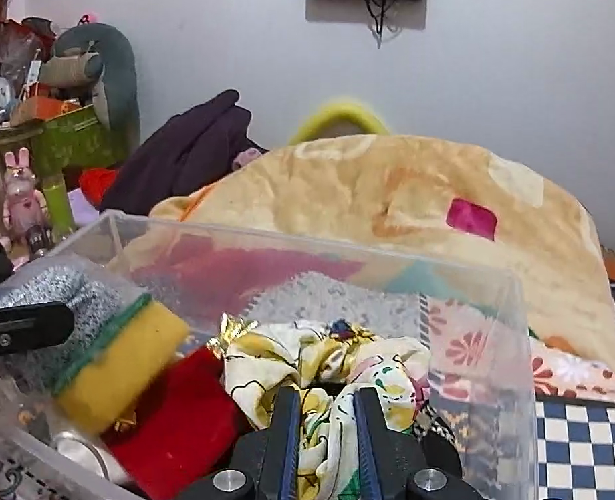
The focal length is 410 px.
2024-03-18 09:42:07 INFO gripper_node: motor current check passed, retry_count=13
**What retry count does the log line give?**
13 retries

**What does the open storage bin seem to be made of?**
It seems to be made of clear plastic.

**distance camera point (35, 231)
In millimetres, please.**
911

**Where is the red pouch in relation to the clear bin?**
The red pouch is in the clear bin.

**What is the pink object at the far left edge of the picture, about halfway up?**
A pink rabbit figure

